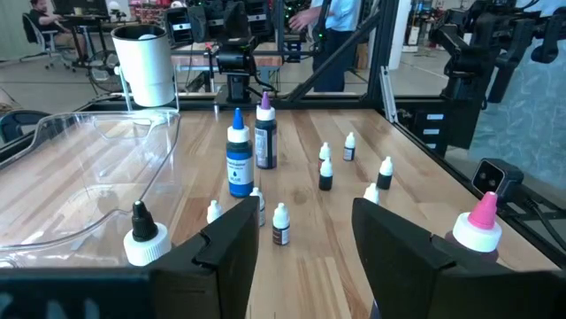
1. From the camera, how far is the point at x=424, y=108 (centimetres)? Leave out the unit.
83.5
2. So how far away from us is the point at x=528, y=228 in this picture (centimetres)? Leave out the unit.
32.4
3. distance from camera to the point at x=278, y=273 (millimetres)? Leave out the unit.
276
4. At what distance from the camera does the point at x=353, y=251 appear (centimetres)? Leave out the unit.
30.1
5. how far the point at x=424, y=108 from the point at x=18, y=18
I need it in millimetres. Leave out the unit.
5759
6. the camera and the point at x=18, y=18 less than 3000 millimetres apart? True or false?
false
